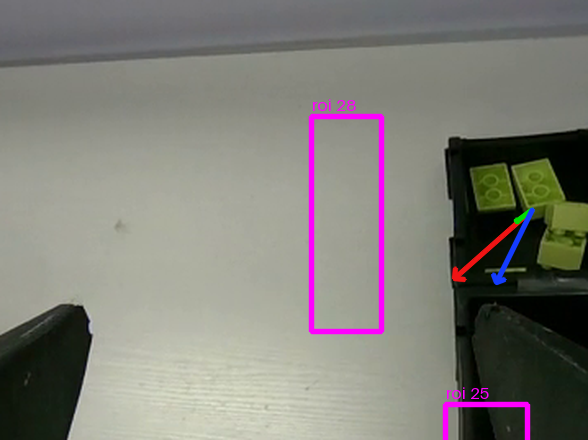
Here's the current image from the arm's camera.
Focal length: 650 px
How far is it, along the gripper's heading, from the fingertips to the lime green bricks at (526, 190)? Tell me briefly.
About 11.7 in, forward only.
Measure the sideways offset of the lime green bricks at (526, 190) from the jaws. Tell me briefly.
About 8.1 in right, I think.
